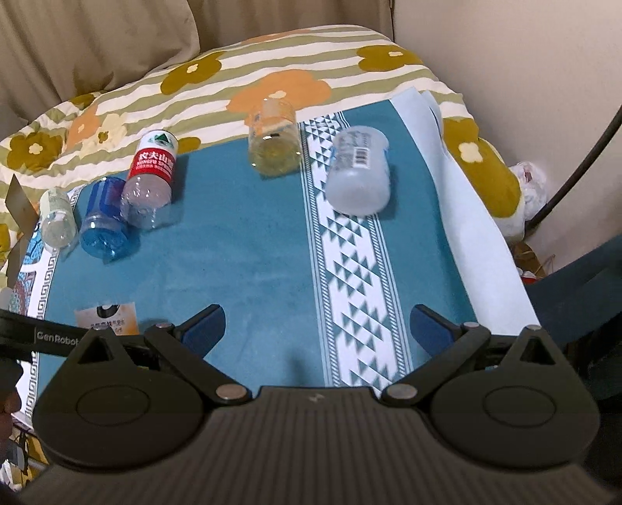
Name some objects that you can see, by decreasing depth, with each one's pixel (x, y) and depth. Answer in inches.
1. beige curtain: [219, 23]; 39.8 in
2. floral striped blanket: [207, 100]; 30.6 in
3. white plastic bag: [532, 180]; 22.4 in
4. small clear bottle: [275, 148]; 11.5 in
5. white plastic bottle: [147, 190]; 10.9 in
6. blue plastic bottle: [104, 234]; 10.3 in
7. white plastic bottle: [358, 184]; 9.7 in

